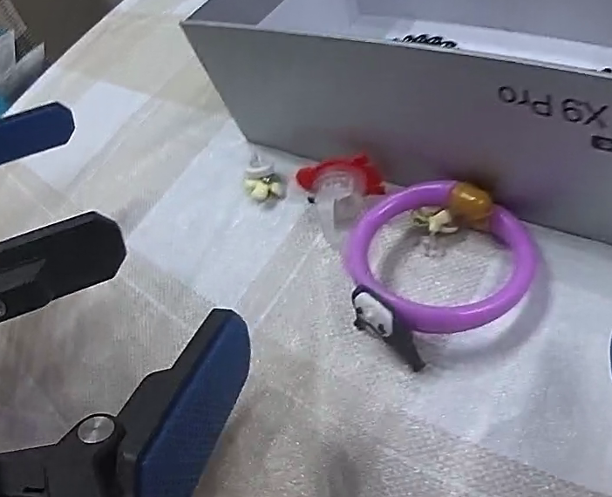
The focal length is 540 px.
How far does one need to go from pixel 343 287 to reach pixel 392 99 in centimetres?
6.1

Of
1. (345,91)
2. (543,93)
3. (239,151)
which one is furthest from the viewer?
(239,151)

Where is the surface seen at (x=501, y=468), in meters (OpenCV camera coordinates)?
(0.046, 0.057, 0.121)

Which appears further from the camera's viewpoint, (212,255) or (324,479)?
(212,255)

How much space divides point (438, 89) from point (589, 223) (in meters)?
0.059

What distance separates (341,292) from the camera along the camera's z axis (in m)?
0.170

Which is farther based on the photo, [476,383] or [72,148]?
[72,148]

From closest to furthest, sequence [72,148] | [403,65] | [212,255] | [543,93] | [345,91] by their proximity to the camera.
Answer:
1. [543,93]
2. [403,65]
3. [345,91]
4. [212,255]
5. [72,148]

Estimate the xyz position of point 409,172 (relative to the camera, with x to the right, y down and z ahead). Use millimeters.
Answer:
(34, -25, 172)

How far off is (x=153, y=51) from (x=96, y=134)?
74 mm

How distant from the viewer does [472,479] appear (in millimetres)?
123

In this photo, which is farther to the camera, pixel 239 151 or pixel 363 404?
pixel 239 151

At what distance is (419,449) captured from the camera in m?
0.133

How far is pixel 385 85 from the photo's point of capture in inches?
5.64

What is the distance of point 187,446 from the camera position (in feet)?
0.291

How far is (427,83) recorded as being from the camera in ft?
0.432

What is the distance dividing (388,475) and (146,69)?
0.901ft

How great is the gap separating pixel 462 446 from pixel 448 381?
0.019 m

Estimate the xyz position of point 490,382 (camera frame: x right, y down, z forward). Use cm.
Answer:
(4.8, 3.7, 13.5)

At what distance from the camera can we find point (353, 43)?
137mm

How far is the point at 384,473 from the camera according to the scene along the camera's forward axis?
0.437ft

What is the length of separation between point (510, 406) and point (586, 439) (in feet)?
0.072

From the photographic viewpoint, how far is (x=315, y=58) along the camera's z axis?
15.3cm
